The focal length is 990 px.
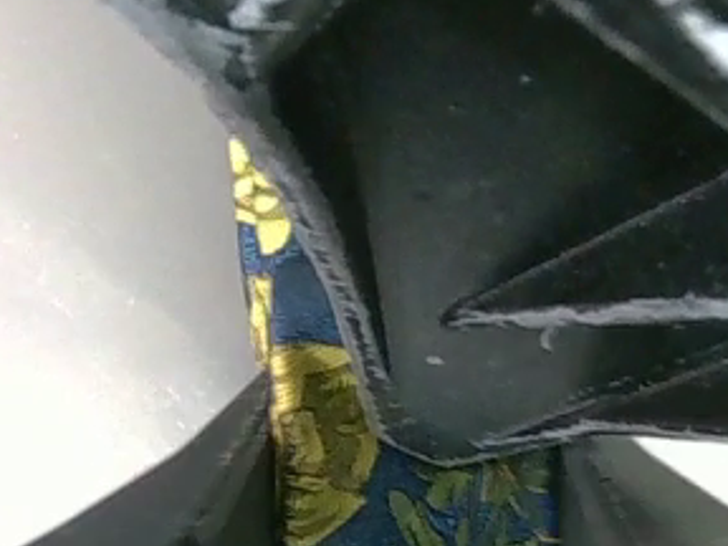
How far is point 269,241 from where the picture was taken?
0.12m

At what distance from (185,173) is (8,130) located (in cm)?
2.6

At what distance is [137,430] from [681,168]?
0.11m

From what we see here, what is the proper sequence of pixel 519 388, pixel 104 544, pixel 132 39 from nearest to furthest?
pixel 104 544, pixel 519 388, pixel 132 39

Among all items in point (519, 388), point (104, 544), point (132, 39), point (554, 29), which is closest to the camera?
point (554, 29)

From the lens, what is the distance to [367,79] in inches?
2.74

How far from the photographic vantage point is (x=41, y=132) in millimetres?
143

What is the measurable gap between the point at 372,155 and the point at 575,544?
0.04 meters

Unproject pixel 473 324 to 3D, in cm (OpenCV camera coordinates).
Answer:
(1.1, 0.5, 9.8)

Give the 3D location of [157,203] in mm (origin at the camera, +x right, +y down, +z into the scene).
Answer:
(-30, -10, 146)

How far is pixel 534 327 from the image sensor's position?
9.8cm

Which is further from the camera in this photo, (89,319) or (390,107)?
(89,319)

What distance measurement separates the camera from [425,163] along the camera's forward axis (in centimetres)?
7.8

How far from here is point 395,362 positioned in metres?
0.11

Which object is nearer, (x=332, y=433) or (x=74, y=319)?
(x=332, y=433)

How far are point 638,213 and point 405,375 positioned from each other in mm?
39

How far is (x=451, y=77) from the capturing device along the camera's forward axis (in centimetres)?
6.7

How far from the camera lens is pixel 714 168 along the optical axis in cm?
7.1

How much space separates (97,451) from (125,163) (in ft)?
0.16

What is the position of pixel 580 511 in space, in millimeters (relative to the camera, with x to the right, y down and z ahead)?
(20, 22, 90)

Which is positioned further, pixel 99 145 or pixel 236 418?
pixel 99 145

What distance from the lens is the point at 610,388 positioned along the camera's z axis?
10.1 centimetres
